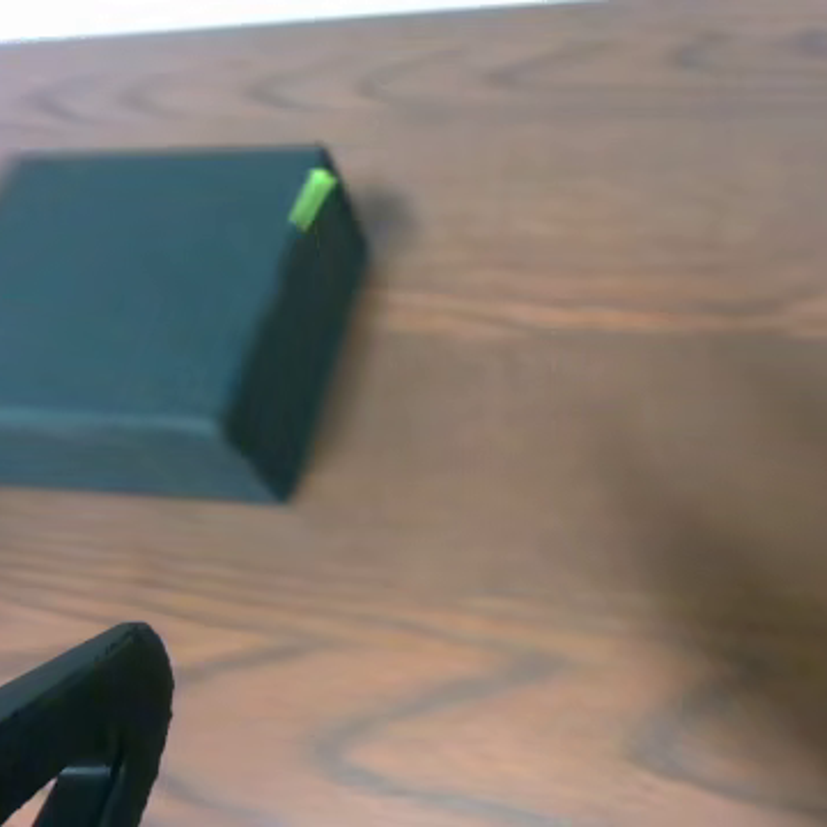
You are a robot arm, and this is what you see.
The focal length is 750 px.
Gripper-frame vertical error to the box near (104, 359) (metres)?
Down: 0.051 m.
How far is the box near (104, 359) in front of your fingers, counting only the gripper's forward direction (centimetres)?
25.1 cm.
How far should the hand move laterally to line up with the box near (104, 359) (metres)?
Left: 0.199 m.
